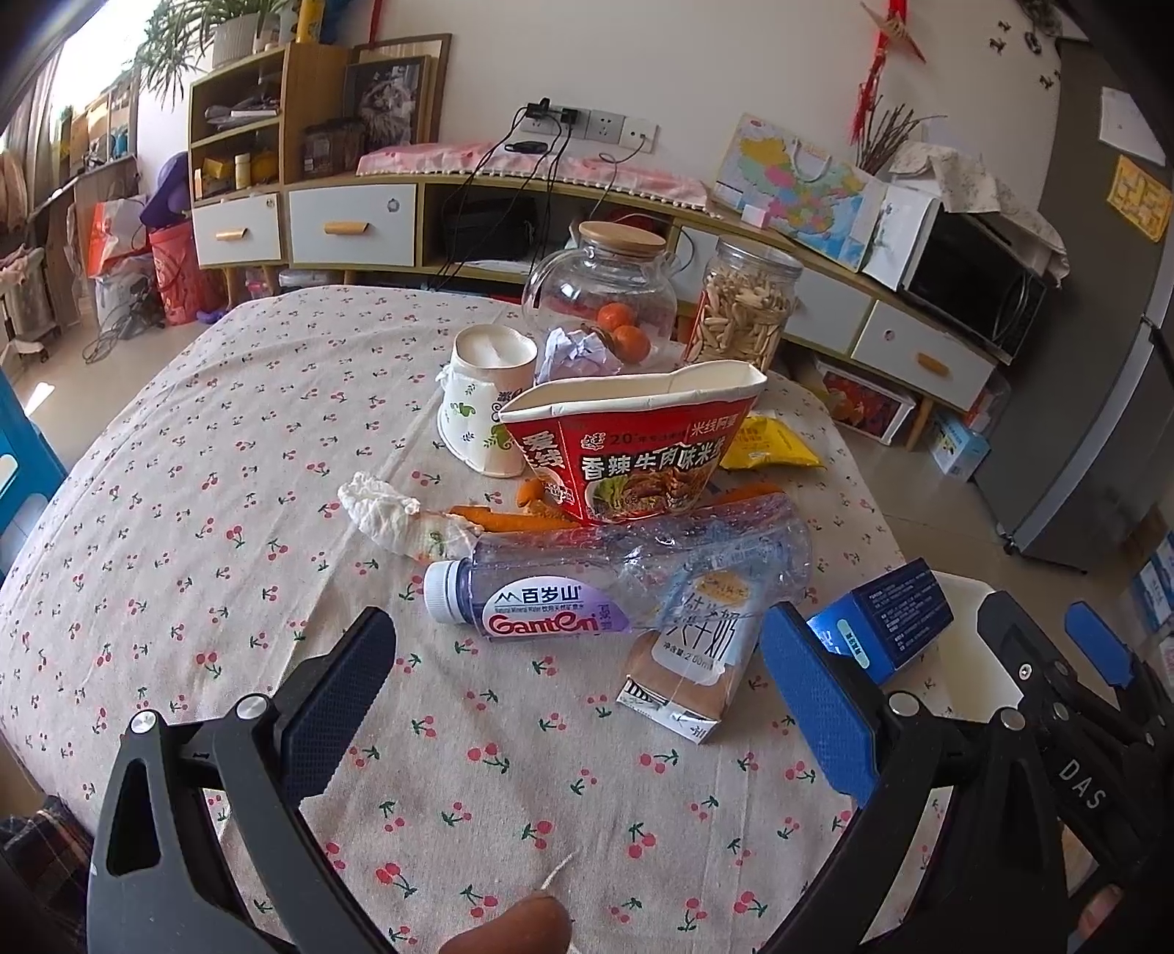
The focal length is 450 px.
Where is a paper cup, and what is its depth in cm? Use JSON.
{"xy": [491, 369], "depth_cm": 25.0}
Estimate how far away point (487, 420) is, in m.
0.274
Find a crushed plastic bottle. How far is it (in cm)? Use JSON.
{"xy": [617, 577], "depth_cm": 18.0}
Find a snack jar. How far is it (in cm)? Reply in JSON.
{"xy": [748, 289], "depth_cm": 35.4}
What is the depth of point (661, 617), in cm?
18.0
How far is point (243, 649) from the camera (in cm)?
17.6
